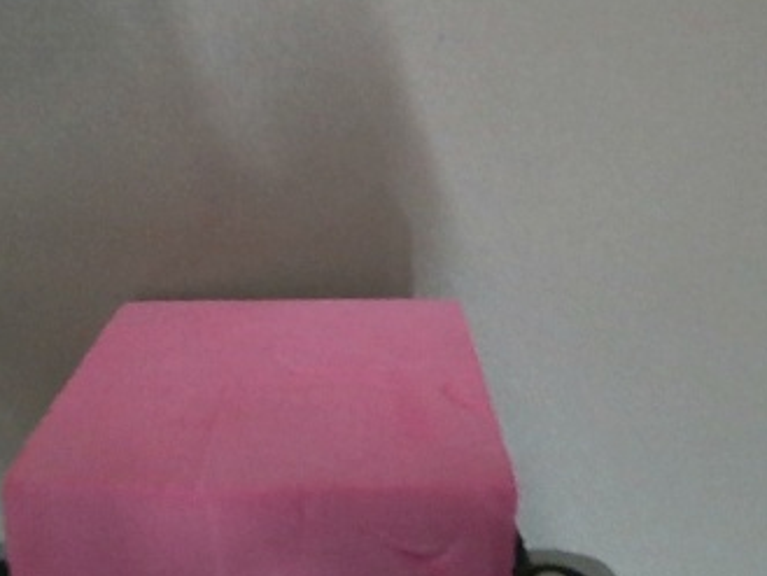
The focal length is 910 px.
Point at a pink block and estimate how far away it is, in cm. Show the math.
Position in the image: (257, 500)
Edges: (8, 520), (514, 520)
Span in the image = 514 − 8 = 506 px
Actual span ≈ 5.9 cm
Depth = focal length × actual span ÷ span in the image = 910 × 5.9 ÷ 506 = 10.6 cm
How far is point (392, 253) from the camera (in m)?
0.169
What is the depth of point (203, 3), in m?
0.152
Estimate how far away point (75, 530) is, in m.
0.105
